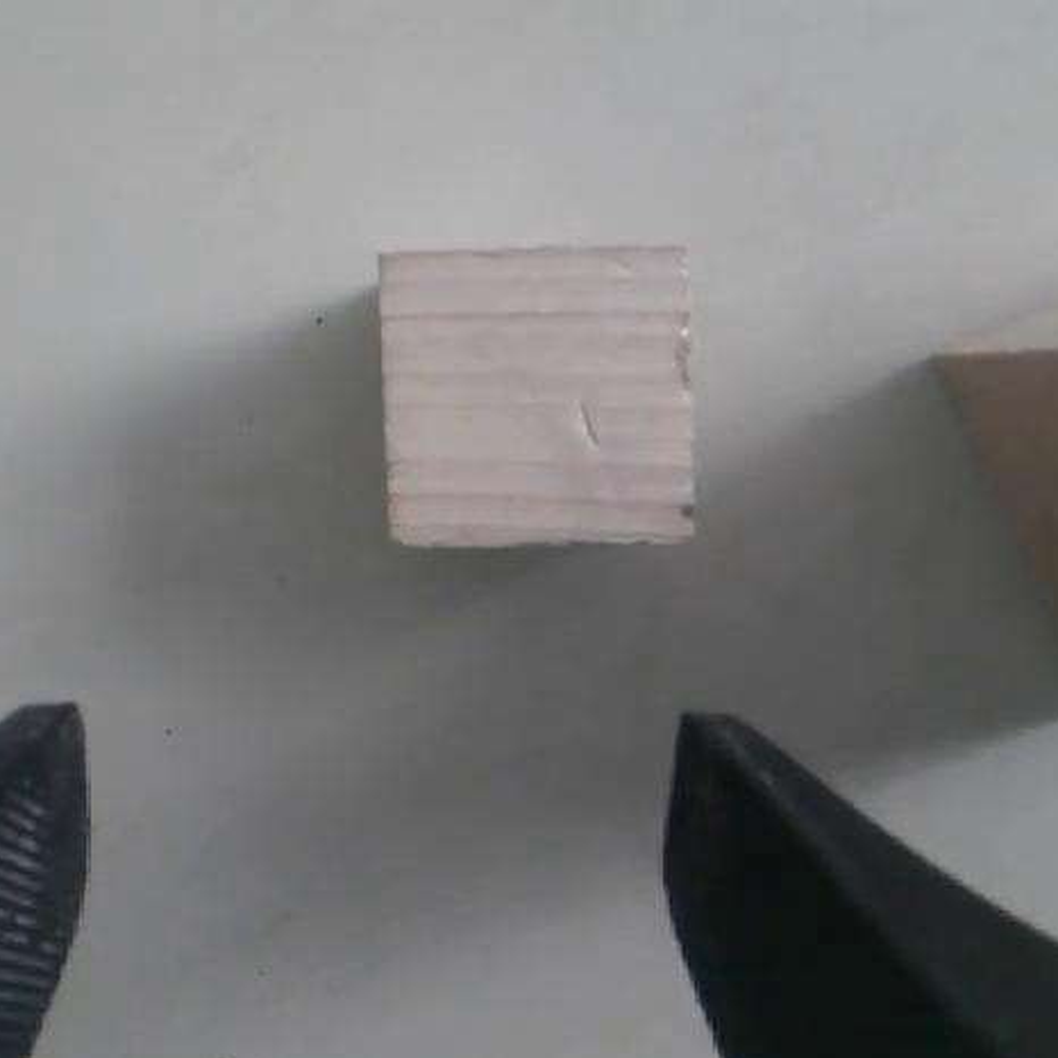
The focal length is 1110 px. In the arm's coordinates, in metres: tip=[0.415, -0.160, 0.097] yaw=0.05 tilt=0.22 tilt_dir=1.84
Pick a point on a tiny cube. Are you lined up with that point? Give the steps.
Tiny cube: at (534, 364)
Where the gripper would land: (411, 568)
Gap right in the picture ≈ 0.020 m
Gap up in the picture ≈ 0.044 m
Picture right, in the arm's axes = (cos(yaw), sin(yaw)) = (cos(0.05), sin(0.05)) = (0.999, 0.050)
Picture up, in the arm's axes = (-sin(yaw), cos(yaw)) = (-0.050, 0.999)
Move = gap right × picture right + gap up × picture up = 0.020 × (0.999, 0.050) + 0.044 × (-0.050, 0.999) = (0.018, 0.045) m
Goal = tip + move = (0.415, -0.160) + (0.018, 0.045) = (0.433, -0.115) m
Distance to move = √(0.018² + 0.045²) = 0.048 m
Lined up (within 0.02 m)? 0.048 ≥ 0.02, so no
